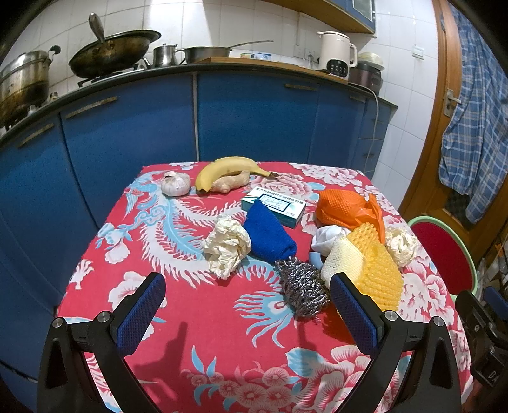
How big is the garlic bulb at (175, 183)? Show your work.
True size ~ 4.3 cm
Edges: (173, 197), (178, 172)
Size in the image = sqrt((178 - 173)**2 + (197 - 172)**2) = 25 px
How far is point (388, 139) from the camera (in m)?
1.024
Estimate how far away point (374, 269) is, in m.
0.142
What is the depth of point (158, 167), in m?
0.429
